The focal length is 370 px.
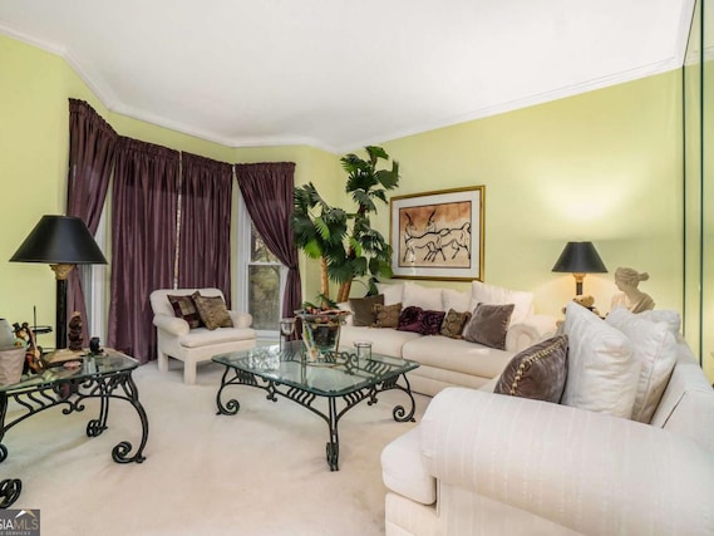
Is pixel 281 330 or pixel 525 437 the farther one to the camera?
pixel 281 330

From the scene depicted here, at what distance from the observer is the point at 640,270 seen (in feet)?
9.86

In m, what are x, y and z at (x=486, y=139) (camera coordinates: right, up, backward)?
(1.35, 1.34, -3.82)

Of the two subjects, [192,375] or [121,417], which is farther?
[192,375]

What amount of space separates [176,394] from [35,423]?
882 mm

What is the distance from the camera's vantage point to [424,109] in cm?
385

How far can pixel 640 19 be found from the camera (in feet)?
7.92

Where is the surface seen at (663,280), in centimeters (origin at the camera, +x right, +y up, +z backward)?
(246, -10, -292)

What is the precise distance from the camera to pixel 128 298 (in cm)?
392

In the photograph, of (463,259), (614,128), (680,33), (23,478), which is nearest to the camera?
(23,478)

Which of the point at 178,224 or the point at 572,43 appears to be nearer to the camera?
the point at 572,43

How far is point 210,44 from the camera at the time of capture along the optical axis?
110 inches

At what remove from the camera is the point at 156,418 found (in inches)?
103

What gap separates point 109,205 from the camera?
3856 millimetres

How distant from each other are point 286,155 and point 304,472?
12.7ft

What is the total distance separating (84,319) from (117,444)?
1602 mm

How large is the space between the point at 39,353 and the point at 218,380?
1623 millimetres

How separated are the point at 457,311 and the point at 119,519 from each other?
283 cm

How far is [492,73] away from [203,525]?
3.63m

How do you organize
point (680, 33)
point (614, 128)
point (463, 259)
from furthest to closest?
1. point (463, 259)
2. point (614, 128)
3. point (680, 33)

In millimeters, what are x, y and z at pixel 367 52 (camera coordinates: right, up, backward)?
(79, 1669, -2841)

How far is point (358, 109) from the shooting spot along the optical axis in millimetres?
3887

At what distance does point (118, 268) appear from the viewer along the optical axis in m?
3.85
